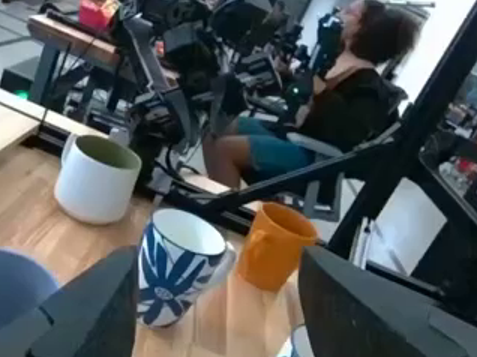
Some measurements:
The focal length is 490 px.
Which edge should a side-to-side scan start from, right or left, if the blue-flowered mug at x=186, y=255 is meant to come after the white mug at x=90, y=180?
left
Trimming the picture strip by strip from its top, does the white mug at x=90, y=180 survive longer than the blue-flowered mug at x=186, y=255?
no
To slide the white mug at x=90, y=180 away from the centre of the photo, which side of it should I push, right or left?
right
